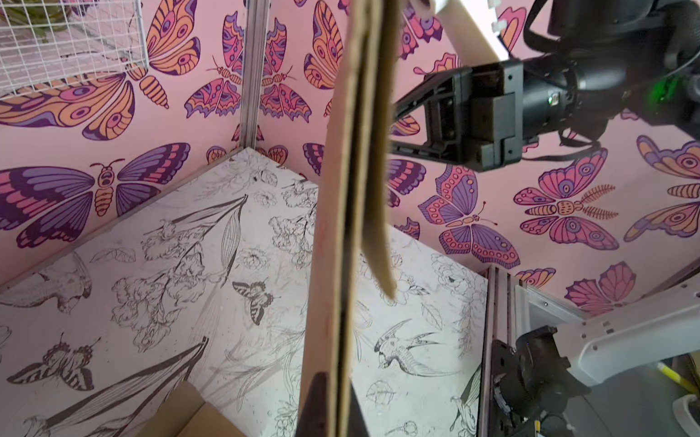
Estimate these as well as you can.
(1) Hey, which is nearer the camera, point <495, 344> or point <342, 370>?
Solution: point <342, 370>
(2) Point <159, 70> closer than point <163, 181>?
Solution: yes
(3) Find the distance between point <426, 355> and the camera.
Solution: 22.0 in
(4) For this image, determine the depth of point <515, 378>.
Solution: 19.8 in
